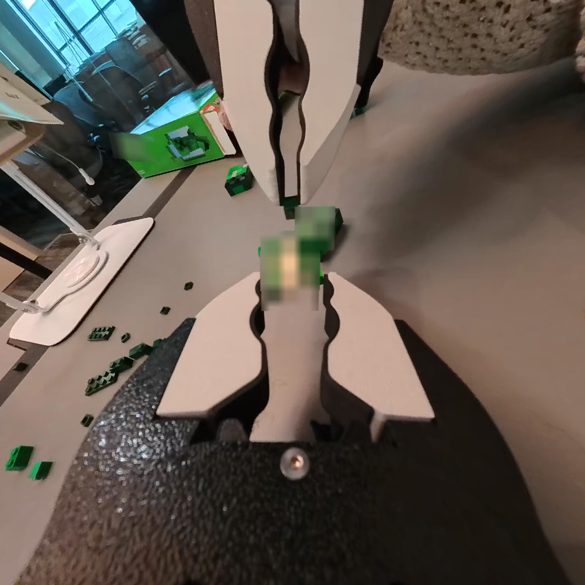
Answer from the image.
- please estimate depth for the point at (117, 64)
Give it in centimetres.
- 276.2 cm
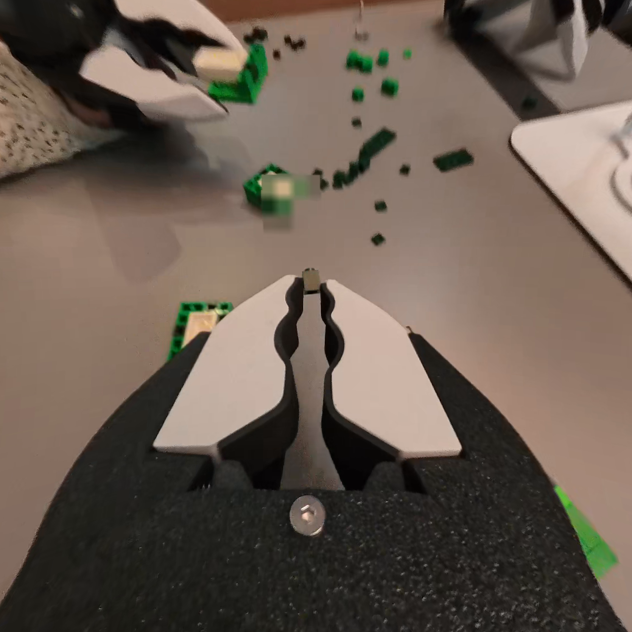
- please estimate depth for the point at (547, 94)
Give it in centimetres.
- 30.9 cm
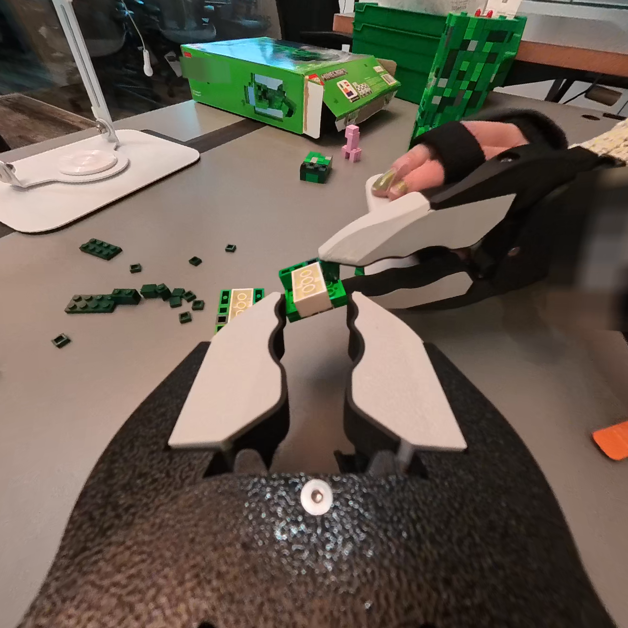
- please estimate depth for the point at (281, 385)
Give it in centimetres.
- 7.7 cm
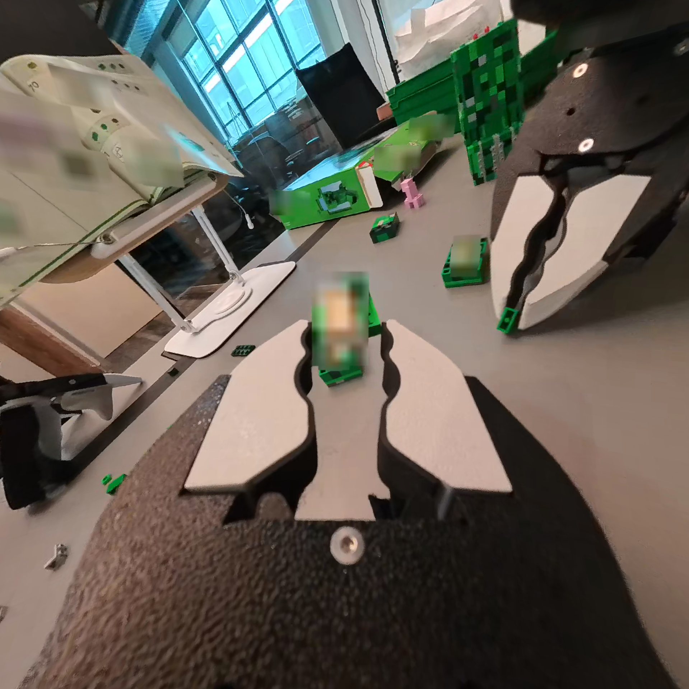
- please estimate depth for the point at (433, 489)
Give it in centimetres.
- 6.4 cm
